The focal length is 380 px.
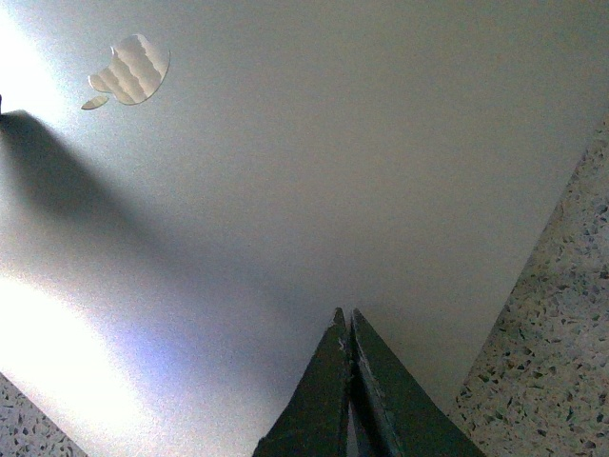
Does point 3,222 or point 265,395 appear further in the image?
point 3,222

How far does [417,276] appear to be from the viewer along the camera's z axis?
4.44 inches

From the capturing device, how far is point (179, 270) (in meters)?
0.114

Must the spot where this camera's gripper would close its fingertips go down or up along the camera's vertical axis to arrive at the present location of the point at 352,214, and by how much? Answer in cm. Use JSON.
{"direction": "up", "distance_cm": 2.8}

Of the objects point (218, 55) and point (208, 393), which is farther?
point (218, 55)

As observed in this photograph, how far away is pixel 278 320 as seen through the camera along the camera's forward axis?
10.8 centimetres

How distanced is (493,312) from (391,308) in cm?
3.6

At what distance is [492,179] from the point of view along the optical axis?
11.9cm

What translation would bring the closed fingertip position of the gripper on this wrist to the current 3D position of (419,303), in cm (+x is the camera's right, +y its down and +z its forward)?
(2.6, -0.1, 1.3)

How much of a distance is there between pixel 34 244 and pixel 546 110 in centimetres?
17.4

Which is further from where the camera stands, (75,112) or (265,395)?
(75,112)

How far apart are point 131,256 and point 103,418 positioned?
47mm

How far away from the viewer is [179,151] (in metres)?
0.127

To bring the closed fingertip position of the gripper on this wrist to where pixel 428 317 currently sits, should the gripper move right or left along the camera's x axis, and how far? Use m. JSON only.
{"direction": "right", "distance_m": 0.030}

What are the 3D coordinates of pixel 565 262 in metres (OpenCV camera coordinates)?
(0.085, 0.010, 0.123)

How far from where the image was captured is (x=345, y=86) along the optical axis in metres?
0.127

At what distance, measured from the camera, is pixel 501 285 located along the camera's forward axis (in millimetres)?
120

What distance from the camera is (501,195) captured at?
12.0cm

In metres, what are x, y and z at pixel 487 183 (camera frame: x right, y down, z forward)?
(0.058, -0.016, 0.119)

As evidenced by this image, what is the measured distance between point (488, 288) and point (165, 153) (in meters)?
0.115

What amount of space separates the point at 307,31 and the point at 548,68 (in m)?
0.082

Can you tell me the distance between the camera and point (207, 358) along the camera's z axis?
105mm

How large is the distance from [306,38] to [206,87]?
0.040 metres

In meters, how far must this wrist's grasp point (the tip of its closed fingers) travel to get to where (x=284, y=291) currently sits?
0.018

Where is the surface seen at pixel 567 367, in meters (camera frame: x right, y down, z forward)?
(0.082, 0.042, 0.117)
